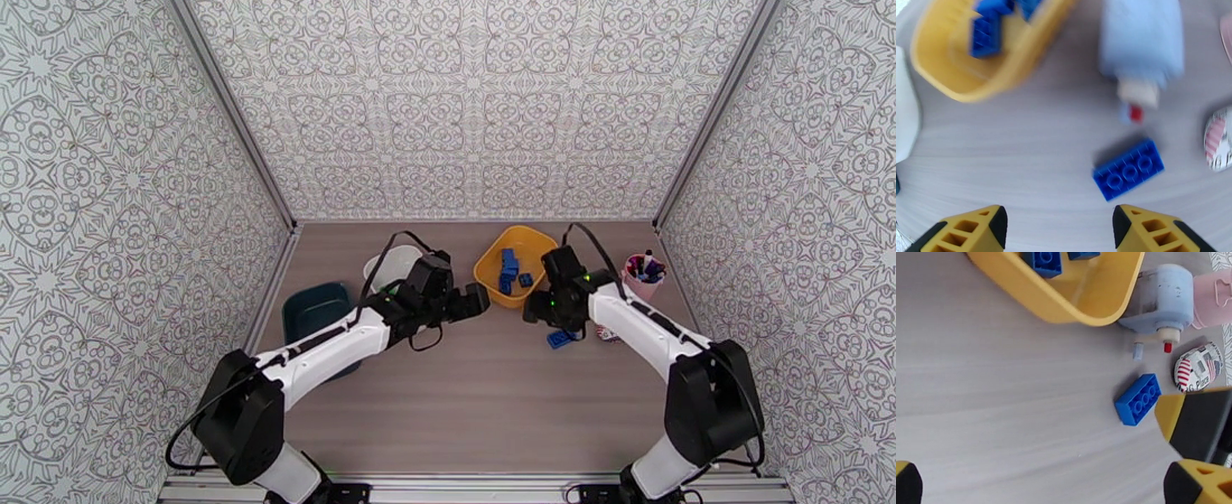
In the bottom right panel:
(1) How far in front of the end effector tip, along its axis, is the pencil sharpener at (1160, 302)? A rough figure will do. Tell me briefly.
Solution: To be level with the pencil sharpener at (1160, 302), the gripper must still advance 22cm.
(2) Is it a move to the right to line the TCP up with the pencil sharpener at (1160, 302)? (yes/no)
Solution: Yes.
